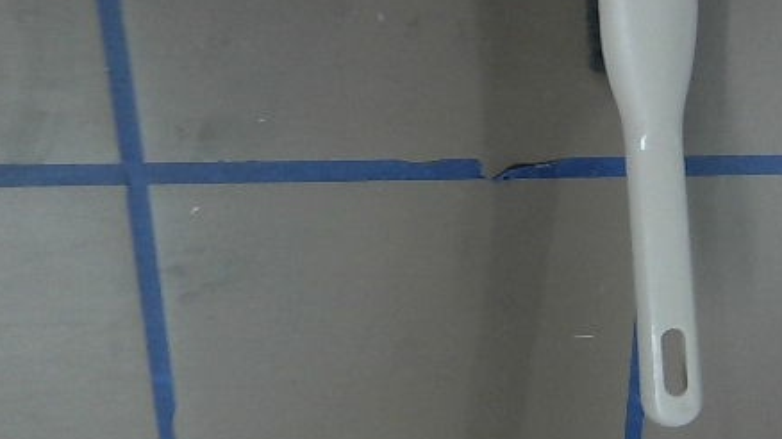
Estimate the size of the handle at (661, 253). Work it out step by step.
True size ≈ 12.0 cm
Edge pixels: (654, 132), (673, 426)
Size in pixels = sqrt((673 - 654)^2 + (426 - 132)^2) = 295 px
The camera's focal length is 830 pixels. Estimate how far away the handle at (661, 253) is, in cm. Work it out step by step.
Distance = focal length * true size / size in pixels = 830 * 12.0 / 295 = 33.8 cm
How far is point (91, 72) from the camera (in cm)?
34.8
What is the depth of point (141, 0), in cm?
34.1
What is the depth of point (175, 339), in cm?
39.3
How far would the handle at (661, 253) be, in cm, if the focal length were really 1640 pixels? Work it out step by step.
Distance = focal length * true size / size in pixels = 1640 * 12.0 / 295 = 66.7 cm
